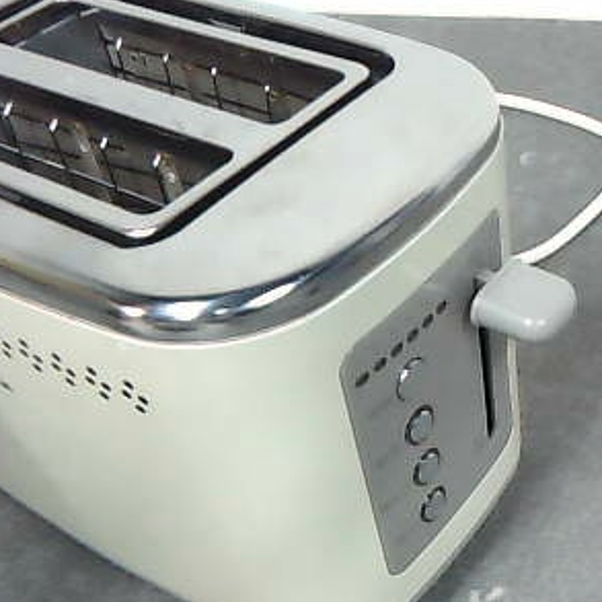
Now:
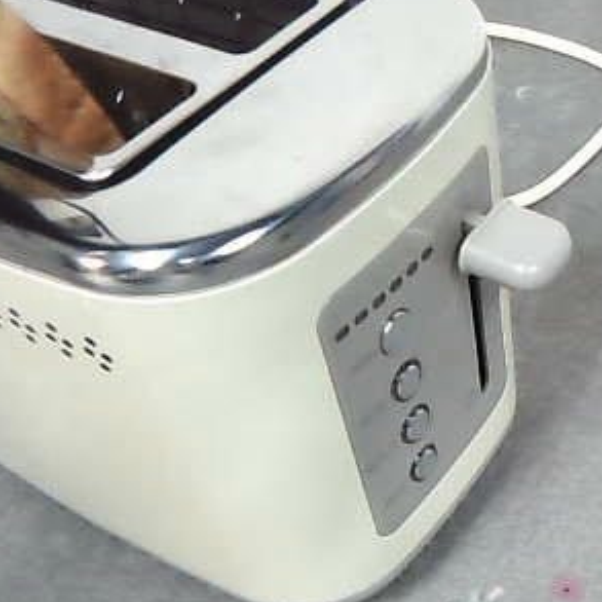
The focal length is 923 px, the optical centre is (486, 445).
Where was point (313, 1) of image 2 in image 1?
[339, 76]
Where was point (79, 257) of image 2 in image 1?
[122, 307]
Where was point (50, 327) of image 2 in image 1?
[90, 371]
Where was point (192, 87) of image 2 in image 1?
[228, 153]
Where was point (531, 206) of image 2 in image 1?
[536, 264]
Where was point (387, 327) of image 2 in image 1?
[403, 375]
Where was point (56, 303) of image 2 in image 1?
[98, 348]
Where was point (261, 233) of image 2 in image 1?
[292, 287]
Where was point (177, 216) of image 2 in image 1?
[214, 270]
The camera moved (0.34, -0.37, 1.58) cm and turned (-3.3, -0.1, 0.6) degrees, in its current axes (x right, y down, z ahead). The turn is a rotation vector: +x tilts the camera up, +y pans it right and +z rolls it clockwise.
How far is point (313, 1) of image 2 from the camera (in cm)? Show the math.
In image 1: (339, 76)
Lens distortion: small
With the camera's turn undone = (339, 76) rotated by (3.3, 0.1, -0.6) degrees = (333, 15)
Parallax in x = 333 - 313 = 20 px
Pixels from centre = 333 - 486 = -153 px
Depth = (focal length × move right - pixels from centre × move ahead) / parallax = (923 × 0.34 - (-153) × 1.58) / 20 = (313.82 - (-241.74)) / 20 = 555.56 / 20 = 27.8 cm
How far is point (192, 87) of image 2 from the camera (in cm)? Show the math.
In image 1: (228, 153)
Lens distortion: small
With the camera's turn undone = (228, 153) rotated by (3.3, 0.1, -0.6) degrees = (221, 96)
Parallax in x = 221 - 192 = 29 px
Pixels from centre = 221 - 486 = -265 px
Depth = (focal length × move right - pixels from centre × move ahead) / parallax = (923 × 0.34 - (-265) × 1.58) / 29 = (313.82 - (-418.7)) / 29 = 732.52 / 29 = 25.3 cm
